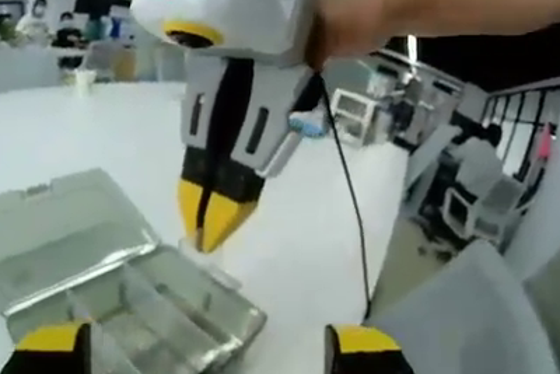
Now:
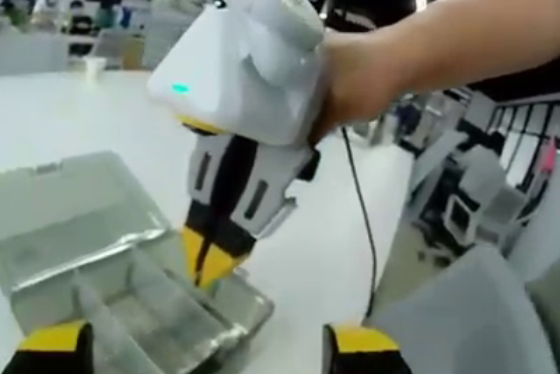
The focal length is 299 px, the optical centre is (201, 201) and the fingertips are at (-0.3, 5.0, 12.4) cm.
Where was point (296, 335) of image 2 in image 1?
[291, 344]
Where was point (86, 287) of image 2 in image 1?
[79, 306]
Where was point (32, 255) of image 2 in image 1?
[26, 277]
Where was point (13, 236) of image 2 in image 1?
[7, 258]
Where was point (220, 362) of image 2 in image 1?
out of view
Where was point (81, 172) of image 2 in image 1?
[72, 192]
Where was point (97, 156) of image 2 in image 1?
[86, 174]
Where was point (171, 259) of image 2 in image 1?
[163, 273]
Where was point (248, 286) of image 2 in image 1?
[240, 298]
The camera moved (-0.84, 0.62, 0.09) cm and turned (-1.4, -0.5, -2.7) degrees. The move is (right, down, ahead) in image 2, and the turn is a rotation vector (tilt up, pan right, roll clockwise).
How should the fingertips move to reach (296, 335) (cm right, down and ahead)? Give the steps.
Match in image 1: (291, 344)
Lens distortion: large, but it has little effect on this depth
With the camera's turn undone = (291, 344) rotated by (1.4, 0.5, 2.7) degrees = (286, 340)
Shift in x = 286 - 296 = -10 px
Pixels from centre = 286 - 201 = 85 px
Depth = (focal length · move right - pixels from centre · move ahead) / shift = (299 · (-0.84) - 85 · 0.09) / (-10) = (-251.16 - 7.65) / (-10) = -258.81 / (-10) = 25.9 cm
Right of the camera ≈ 9.2 cm
Down from the camera ≈ 13.1 cm
Offset = (right, down, depth) - fingertips = (9.2, 13.1, 25.9) - (-0.3, 5.0, 12.4) = (9.5, 8.1, 13.5) cm
Between the fingers? no
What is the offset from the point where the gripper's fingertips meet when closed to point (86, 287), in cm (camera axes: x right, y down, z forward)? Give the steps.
Match in image 1: (79, 306)
Lens distortion: too large to triangulate
Depth ≈ 18.7 cm
Right of the camera ≈ -7.9 cm
Down from the camera ≈ 5.9 cm
Offset = (right, down, depth) - fingertips = (-7.9, 5.9, 18.7) - (-0.3, 5.0, 12.4) = (-7.6, 0.9, 6.3) cm
Between the fingers? no
